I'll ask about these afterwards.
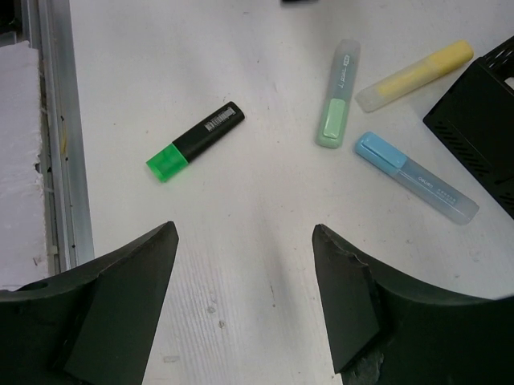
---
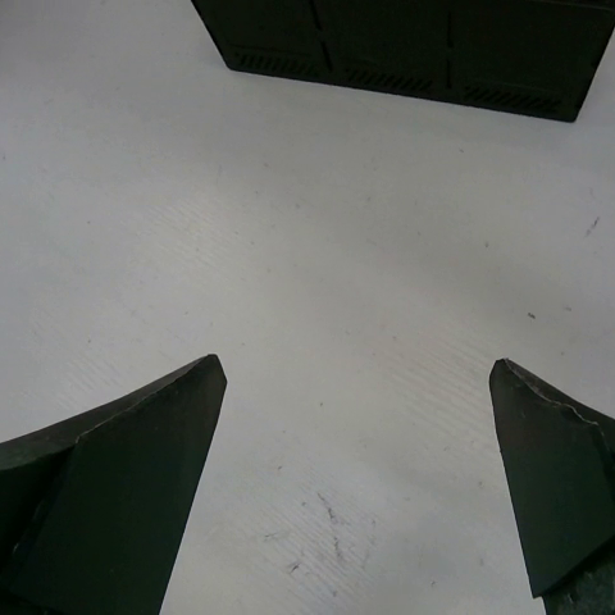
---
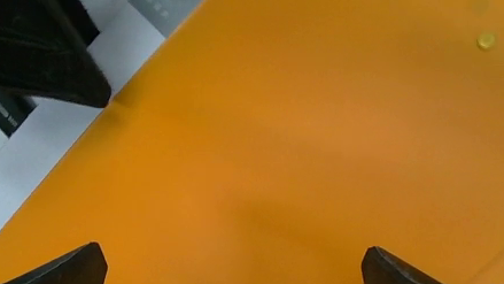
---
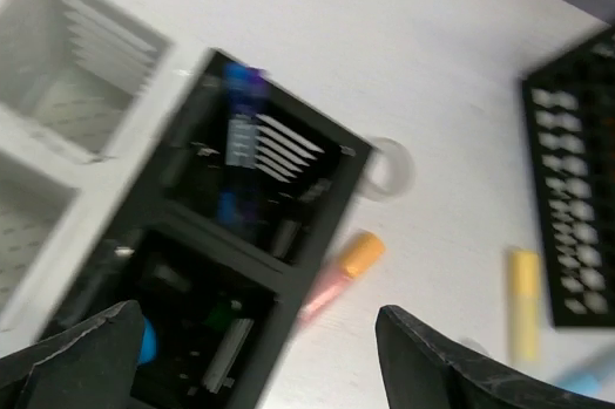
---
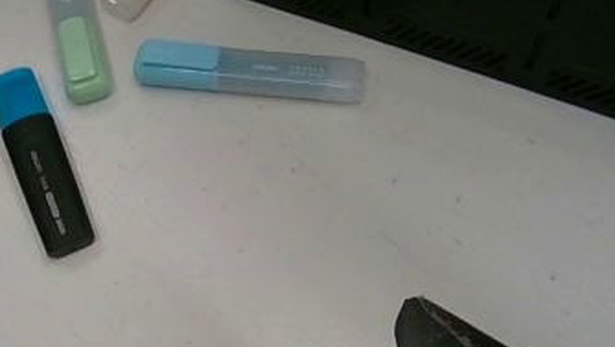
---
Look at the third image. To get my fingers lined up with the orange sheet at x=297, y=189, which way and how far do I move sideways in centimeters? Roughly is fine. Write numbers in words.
three centimetres right

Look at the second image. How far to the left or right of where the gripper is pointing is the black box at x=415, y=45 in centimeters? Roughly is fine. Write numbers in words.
three centimetres right

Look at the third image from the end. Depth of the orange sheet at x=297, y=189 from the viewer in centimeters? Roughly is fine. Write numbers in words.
twenty-three centimetres

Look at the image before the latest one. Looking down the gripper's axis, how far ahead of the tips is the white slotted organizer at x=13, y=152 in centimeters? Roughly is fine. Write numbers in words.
nine centimetres

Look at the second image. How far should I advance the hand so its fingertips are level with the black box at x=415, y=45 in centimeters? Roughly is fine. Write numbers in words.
twenty-three centimetres

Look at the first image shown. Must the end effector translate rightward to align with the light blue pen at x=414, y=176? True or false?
true

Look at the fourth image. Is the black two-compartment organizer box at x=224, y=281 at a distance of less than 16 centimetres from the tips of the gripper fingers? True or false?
true

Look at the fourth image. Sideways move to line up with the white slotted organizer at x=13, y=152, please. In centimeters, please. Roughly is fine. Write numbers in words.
eleven centimetres left

